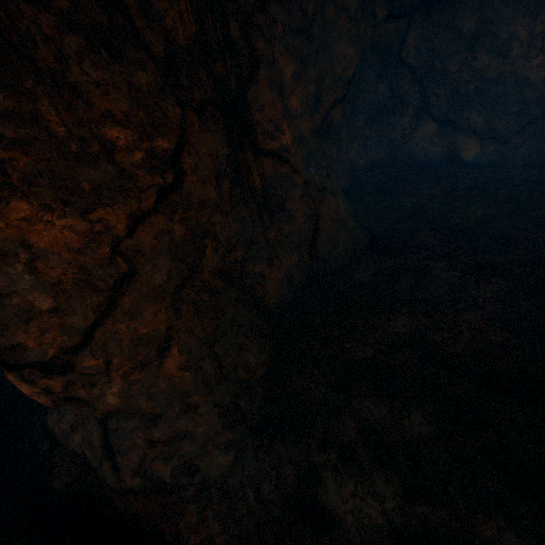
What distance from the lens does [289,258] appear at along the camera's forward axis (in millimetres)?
3939

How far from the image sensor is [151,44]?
2.02m

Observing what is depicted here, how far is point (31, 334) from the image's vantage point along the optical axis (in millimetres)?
1748

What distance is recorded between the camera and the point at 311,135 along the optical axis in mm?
5496

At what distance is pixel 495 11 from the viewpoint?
18.5 feet

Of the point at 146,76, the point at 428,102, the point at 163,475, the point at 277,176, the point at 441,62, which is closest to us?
the point at 146,76

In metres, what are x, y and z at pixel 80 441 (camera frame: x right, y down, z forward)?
(-1.70, 1.50, 2.41)

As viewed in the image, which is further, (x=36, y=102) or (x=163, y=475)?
(x=163, y=475)

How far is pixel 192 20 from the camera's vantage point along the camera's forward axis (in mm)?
2545

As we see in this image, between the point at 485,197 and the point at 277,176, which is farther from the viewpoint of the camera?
the point at 485,197

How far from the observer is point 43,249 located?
65.4 inches

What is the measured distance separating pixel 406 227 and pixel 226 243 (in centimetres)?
344

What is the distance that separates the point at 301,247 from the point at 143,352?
272 centimetres

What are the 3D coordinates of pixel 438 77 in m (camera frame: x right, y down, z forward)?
(4.07, -4.78, 6.67)

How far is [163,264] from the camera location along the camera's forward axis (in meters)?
2.19

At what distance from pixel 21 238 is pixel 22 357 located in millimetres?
788

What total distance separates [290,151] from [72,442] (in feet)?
13.4

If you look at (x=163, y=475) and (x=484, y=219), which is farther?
(x=484, y=219)

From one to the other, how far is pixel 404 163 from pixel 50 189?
8.54 meters

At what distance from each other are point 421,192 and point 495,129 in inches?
114

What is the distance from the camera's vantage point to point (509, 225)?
4340 mm

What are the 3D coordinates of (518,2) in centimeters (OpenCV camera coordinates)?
(495, -543, 549)

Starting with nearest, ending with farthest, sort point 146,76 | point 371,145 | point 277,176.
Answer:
point 146,76 → point 277,176 → point 371,145
